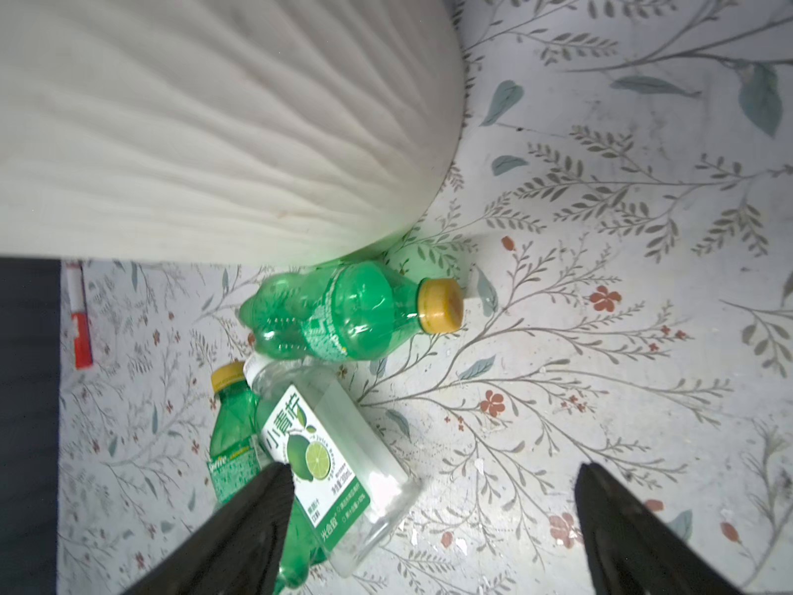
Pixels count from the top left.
Which would hide a smaller part of the camera image when carried close to the lens, the yellow cap at [440, 294] or the green bottle at [341, 313]? Return JSON.
Answer: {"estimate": "the yellow cap"}
True or false: the green bottle at [341, 313] is not larger than the yellow cap at [440, 294] in real life? Return JSON.
Answer: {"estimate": "false"}
